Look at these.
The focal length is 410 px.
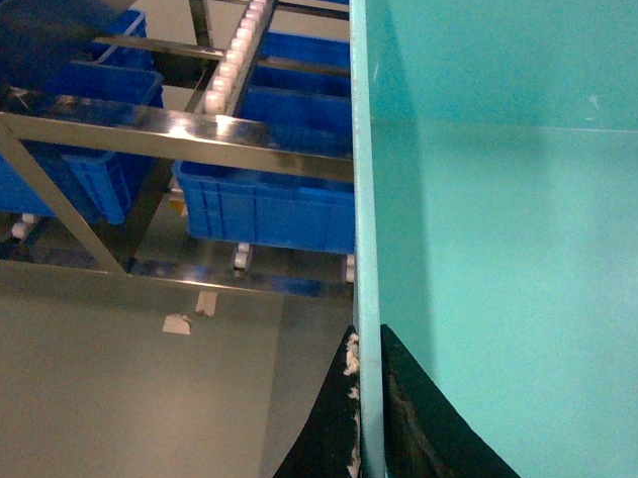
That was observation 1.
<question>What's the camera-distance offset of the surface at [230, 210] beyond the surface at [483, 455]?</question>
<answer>26.4in.</answer>
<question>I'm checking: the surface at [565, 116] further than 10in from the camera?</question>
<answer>Nope.</answer>
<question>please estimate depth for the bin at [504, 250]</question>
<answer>7.4in.</answer>
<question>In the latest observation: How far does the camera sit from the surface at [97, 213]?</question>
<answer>29.2in.</answer>
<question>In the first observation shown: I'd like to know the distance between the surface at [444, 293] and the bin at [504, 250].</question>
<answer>1.5in.</answer>
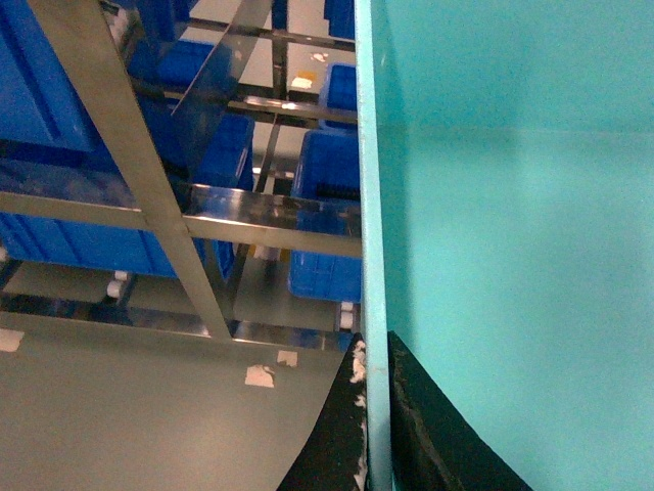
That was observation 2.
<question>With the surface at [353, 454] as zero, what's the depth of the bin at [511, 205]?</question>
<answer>5.3in.</answer>
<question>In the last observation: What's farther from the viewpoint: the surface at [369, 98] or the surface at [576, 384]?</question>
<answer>The surface at [576, 384].</answer>
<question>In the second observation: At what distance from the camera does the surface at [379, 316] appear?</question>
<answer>3.3in.</answer>
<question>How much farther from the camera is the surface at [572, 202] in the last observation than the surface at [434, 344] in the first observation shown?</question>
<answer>1.2in.</answer>
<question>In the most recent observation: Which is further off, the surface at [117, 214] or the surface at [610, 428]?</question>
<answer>The surface at [117, 214].</answer>
